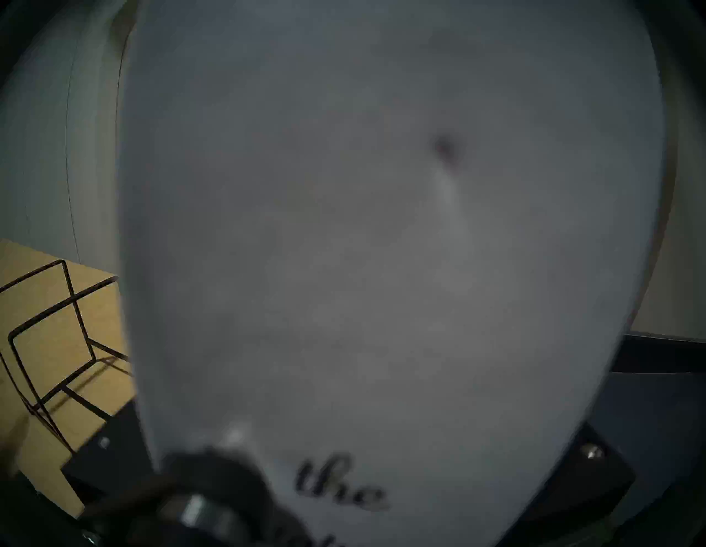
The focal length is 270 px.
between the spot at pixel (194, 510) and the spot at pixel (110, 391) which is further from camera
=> spot at pixel (110, 391)
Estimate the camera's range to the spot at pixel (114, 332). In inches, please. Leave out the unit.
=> 13.6
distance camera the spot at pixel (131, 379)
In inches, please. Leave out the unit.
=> 11.2
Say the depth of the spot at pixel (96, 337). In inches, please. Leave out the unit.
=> 12.9
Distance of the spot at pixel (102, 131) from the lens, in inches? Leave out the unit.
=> 58.6
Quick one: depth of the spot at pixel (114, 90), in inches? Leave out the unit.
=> 57.9
